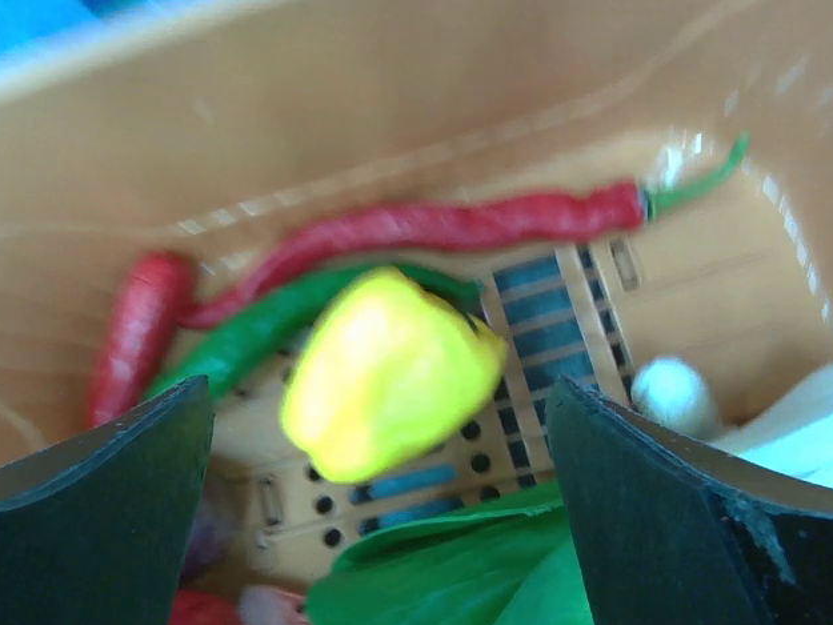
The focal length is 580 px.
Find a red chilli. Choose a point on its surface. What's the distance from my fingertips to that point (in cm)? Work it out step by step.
Where the fingertips would meet: pixel (378, 386), depth ≈ 15.0 cm
Red chilli: pixel (157, 287), depth ≈ 25.9 cm
Ahead = object depth - fingertip depth = 25.9 - 15.0 = 10.9 cm
Right of the fingertips ≈ -10.1 cm
Down from the fingertips ≈ -3.2 cm
Total distance = √(ahead² + right² + down²) = √(10.9² + (-10.1)² + (-3.2)²) = 15.2 cm
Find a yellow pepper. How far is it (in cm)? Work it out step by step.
Location: (397, 372)
Opposite edges: (308, 453), (454, 307)
Span in the image = √((454 - 308)² + (453 - 307)²) = 206 px
Physical span ≈ 8.3 cm
Depth = focal length × physical span / span in the image = 580 × 8.3 / 206 = 23.4 cm
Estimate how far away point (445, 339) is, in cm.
21.1
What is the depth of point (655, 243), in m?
0.272
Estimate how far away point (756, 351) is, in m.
0.258
